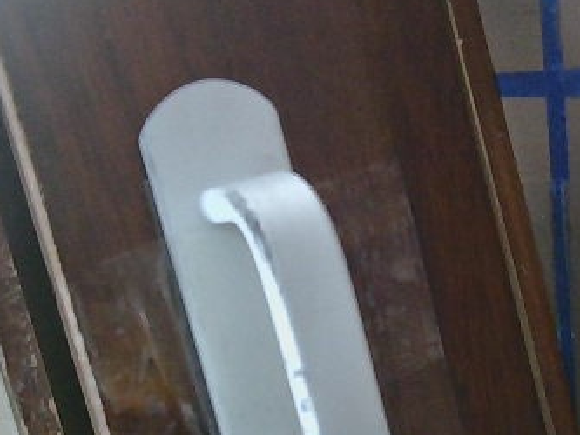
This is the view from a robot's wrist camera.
Between the point at (11,387) and the point at (368,11), the object deeper in the scene is the point at (368,11).
Taking depth into account, the point at (544,145) and the point at (53,237) are 0.208 metres apart.
Along the optical axis, the point at (492,131) is offset behind the point at (42,152) by 0.160 metres.
In this photo, of the point at (53,237) and the point at (422,101), the more distant one is the point at (422,101).
The point at (544,145) appears at a camera distance of 0.310 metres.
Measured point to point, the point at (11,387) and the point at (492,131) are 0.200 metres apart.
A string stretched from the point at (422,101) to the point at (368,11) would measure 0.039 metres.
